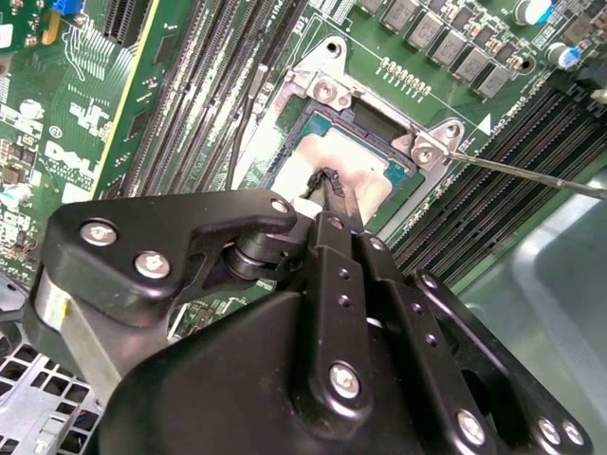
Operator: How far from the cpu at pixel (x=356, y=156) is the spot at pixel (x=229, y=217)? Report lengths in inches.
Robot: 2.7 in
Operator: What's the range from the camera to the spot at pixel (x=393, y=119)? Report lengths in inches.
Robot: 5.6 in
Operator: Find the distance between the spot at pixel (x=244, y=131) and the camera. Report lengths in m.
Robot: 0.152 m
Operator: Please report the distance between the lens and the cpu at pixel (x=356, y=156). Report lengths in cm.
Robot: 15.0 cm
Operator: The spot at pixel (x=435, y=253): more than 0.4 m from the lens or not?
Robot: No
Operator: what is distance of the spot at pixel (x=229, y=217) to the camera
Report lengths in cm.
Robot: 10.0 cm
